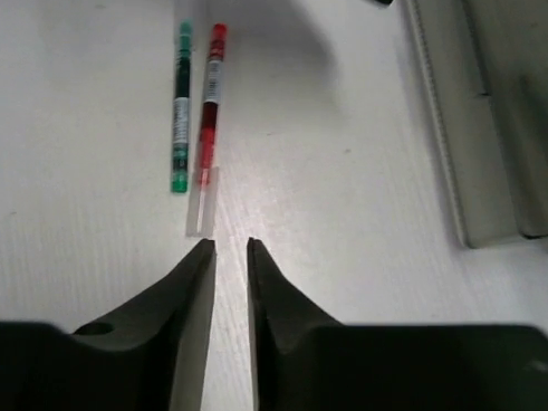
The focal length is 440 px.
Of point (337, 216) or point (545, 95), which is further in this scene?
point (545, 95)

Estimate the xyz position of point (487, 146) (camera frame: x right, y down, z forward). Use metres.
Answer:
(0.150, -0.041, 0.315)

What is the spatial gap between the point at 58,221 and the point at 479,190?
0.271m

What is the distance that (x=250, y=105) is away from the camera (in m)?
0.284

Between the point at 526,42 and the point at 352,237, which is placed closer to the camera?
the point at 352,237

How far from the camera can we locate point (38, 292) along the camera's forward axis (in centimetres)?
22.9

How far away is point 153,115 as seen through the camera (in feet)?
0.879

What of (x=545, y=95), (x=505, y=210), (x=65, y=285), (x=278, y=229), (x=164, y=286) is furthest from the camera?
(x=545, y=95)

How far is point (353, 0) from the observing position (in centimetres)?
32.4

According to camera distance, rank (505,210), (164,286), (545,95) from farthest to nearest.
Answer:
(545,95)
(505,210)
(164,286)

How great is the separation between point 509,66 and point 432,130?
0.290 ft

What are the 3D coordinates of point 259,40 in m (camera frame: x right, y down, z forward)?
(-0.010, -0.113, 0.298)

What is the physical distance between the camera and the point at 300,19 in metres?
0.310

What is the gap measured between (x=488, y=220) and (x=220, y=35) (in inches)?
8.57

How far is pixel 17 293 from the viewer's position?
0.743 feet

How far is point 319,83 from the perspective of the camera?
0.985 ft

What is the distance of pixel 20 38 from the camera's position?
26.1cm

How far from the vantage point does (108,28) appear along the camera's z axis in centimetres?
27.5

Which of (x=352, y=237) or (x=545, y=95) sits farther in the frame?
(x=545, y=95)

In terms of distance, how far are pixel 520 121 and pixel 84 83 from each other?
0.999 ft

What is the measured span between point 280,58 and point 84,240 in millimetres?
174

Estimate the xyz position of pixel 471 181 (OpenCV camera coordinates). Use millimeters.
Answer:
(135, -17, 306)

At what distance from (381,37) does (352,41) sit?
2.4 centimetres
